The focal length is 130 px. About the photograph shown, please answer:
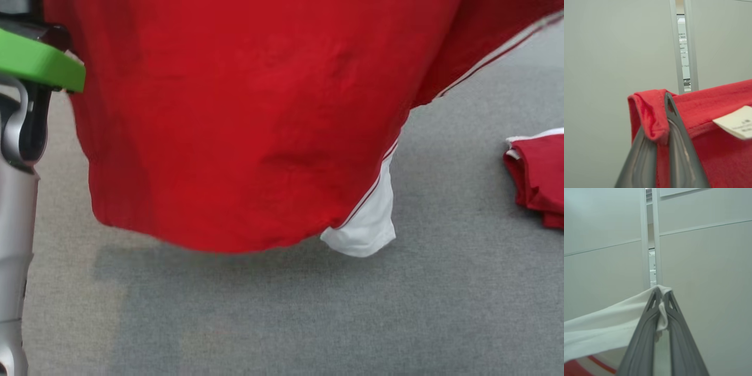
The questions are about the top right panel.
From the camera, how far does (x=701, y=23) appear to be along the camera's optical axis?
634 mm

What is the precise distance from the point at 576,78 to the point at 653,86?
0.345 m

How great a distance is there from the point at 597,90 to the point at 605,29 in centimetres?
27.9

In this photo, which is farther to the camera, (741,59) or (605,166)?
(741,59)

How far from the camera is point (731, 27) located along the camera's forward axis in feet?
2.178

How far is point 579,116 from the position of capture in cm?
56.9

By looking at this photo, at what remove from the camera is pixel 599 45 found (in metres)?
0.557

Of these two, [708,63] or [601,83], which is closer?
[601,83]

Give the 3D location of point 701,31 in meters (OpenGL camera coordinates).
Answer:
(0.225, 0.321, -0.636)

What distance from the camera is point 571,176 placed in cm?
58.0

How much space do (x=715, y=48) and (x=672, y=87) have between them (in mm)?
316

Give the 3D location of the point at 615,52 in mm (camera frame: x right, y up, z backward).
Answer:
(-194, 188, -571)

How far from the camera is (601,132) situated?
0.588m

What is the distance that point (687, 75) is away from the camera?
0.615 m

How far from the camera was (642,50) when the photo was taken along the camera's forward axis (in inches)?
23.19

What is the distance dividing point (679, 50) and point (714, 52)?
0.668 ft

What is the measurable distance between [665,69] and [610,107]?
1.018 feet

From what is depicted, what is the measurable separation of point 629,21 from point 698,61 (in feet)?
1.251

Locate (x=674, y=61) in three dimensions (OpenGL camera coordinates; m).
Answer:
(0.082, 0.163, -0.616)

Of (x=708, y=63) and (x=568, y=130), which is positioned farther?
(x=708, y=63)

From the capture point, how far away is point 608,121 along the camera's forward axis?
1.935 feet
